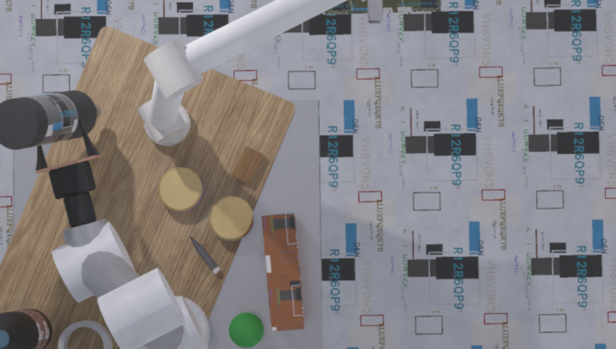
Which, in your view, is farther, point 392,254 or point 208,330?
point 392,254

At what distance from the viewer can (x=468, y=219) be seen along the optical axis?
3.845m

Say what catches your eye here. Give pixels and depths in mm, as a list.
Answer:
- marker [205, 257]: 3169 mm
- bottle [46, 118]: 2853 mm

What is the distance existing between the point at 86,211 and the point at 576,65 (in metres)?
1.396

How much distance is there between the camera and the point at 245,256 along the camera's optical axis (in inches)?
125.47

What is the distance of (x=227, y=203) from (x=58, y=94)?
1.325 feet

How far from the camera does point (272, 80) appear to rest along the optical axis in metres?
3.862

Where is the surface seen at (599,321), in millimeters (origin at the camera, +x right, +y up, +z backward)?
(674, -340, -3833)

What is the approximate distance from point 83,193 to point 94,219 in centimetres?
5.1

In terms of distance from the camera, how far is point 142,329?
2.774m

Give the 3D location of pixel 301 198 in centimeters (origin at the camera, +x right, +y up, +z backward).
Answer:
(-1.2, -4.5, -319.3)

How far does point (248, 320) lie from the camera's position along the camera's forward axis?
3.121 metres

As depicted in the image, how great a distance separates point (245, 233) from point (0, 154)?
36.72 inches

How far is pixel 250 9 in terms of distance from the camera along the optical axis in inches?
152.36

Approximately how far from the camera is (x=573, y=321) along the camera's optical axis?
3833 millimetres

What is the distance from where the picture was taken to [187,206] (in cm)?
315.4

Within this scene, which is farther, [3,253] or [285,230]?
[3,253]

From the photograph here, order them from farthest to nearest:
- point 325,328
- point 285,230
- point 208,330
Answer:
1. point 325,328
2. point 208,330
3. point 285,230
